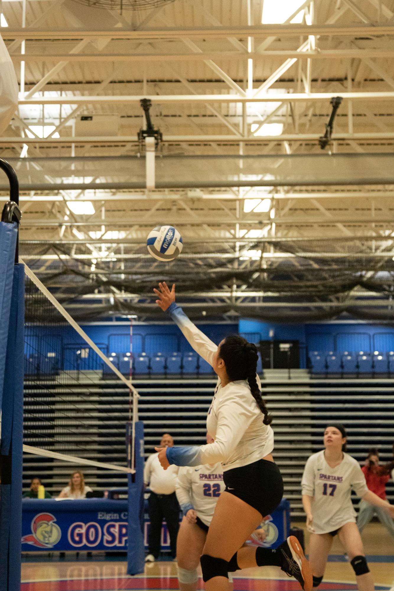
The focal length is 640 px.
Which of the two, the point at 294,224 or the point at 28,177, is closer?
the point at 28,177

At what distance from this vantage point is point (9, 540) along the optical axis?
94.8 inches

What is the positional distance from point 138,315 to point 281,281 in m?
3.01

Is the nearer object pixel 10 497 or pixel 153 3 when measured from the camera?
pixel 10 497

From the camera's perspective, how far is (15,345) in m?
2.57

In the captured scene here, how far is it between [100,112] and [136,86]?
1.16 metres

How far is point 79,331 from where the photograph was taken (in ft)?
18.1

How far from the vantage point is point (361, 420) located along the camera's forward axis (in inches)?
690

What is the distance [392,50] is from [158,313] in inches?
251

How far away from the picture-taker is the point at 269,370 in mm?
18516

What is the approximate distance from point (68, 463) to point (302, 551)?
508 inches

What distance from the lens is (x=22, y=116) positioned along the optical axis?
13078 millimetres

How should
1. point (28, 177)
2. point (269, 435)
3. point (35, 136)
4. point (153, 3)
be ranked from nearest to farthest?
1. point (269, 435)
2. point (153, 3)
3. point (28, 177)
4. point (35, 136)

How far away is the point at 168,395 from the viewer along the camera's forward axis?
18281 millimetres

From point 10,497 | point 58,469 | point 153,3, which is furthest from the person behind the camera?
point 58,469

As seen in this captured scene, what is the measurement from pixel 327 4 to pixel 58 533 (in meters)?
8.89

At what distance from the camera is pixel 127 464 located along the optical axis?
26.7ft

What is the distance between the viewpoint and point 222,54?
8.31m

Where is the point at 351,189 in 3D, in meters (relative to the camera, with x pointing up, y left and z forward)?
(2.55, -3.72, 15.50)

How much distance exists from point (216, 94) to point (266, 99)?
350cm

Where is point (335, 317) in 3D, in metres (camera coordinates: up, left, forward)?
(-0.49, -3.11, 14.49)

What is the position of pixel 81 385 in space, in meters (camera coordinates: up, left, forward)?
(-1.39, 1.78, 9.92)

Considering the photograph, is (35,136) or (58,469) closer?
(35,136)
